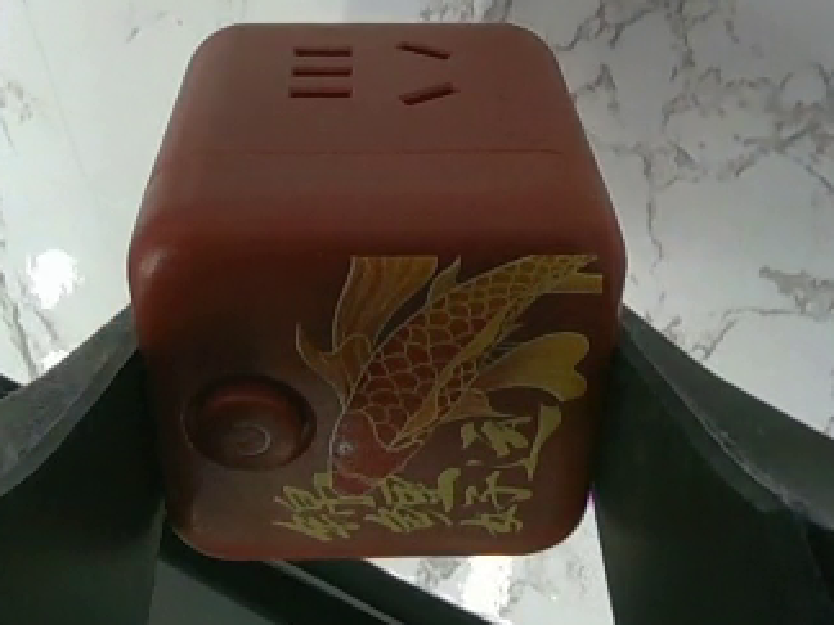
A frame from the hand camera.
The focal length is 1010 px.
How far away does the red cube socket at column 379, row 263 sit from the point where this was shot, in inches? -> Roughly 4.3 inches.
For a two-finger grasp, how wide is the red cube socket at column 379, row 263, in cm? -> I'd put it at 5.4 centimeters.
